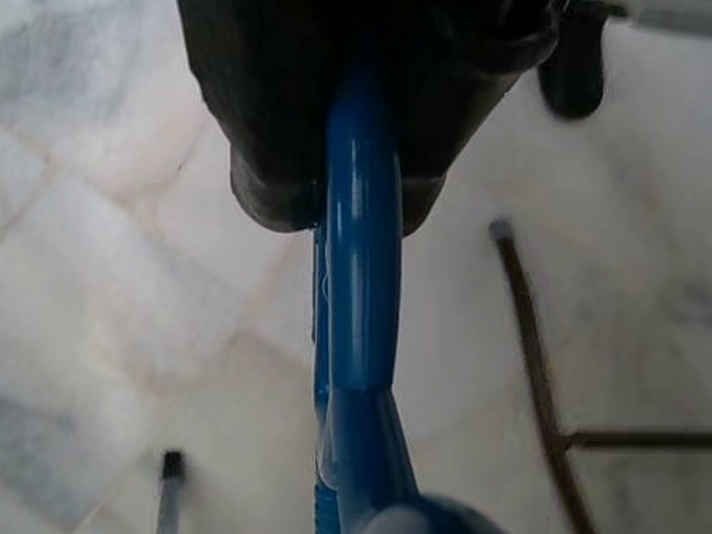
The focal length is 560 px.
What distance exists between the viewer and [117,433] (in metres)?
0.637

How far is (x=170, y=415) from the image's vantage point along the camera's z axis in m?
0.637

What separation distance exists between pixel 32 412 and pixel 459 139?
0.703 meters

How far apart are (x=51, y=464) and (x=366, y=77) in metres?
0.725

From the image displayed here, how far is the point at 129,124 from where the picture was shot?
60.5cm

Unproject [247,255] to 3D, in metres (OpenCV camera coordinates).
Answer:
(-0.122, -0.013, 0.615)

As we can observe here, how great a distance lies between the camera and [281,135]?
0.222 feet

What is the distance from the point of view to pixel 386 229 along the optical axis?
65 millimetres

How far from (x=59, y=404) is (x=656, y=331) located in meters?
0.704

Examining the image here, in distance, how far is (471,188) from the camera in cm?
62.5

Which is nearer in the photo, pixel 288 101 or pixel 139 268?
pixel 288 101

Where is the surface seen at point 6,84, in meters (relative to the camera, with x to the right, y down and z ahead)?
(-0.390, -0.203, 0.593)

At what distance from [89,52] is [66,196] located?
162mm

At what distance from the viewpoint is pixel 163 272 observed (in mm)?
627

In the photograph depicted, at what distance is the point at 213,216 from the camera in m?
0.620

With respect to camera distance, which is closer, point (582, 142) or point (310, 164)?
point (310, 164)
